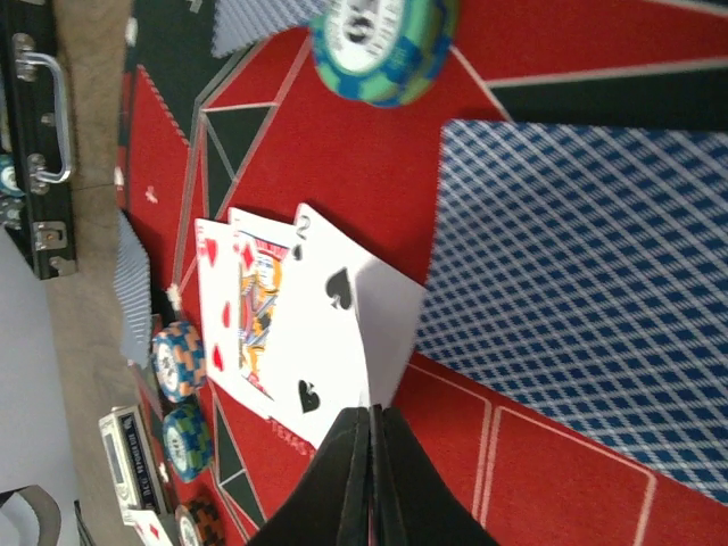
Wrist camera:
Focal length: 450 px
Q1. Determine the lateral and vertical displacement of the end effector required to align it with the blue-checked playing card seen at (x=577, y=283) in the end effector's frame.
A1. 44 millimetres to the right; 30 millimetres up

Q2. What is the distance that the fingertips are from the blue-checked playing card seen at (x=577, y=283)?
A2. ~54 millimetres

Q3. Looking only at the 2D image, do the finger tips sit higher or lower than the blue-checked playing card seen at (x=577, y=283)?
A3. lower

